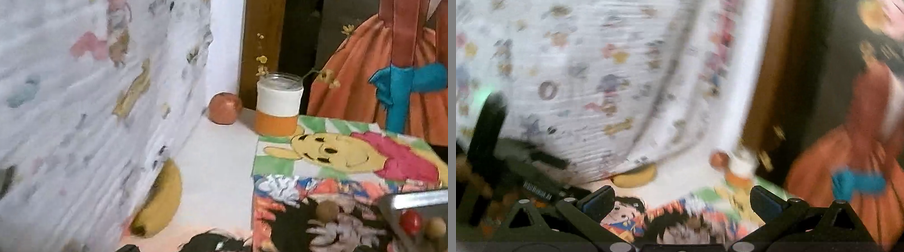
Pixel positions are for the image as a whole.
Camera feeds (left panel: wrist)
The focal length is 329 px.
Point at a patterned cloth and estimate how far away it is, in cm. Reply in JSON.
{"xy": [45, 61], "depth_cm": 13.1}
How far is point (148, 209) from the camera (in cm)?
32.3
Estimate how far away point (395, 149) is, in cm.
59.7
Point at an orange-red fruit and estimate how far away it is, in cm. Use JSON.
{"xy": [226, 108], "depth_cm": 60.5}
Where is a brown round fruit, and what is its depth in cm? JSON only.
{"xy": [328, 211], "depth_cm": 37.2}
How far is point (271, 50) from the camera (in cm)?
62.3
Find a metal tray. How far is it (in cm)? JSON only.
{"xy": [433, 197], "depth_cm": 42.8}
